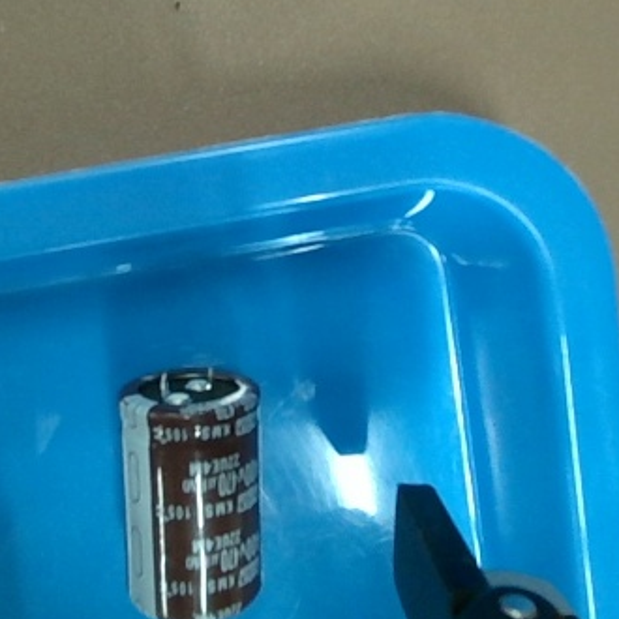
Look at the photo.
* **jaw tip to the upright capacitor distance (cm):** 2.4
